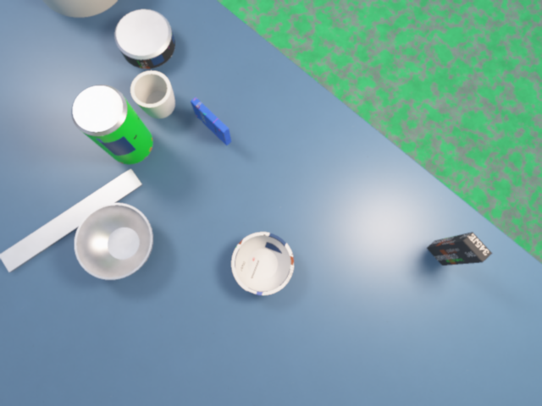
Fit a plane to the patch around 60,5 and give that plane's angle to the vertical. 4 degrees
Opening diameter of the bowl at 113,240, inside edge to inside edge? 10 cm
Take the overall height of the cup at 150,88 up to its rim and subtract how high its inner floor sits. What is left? 4 cm
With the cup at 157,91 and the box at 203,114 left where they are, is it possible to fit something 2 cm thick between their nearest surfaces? yes
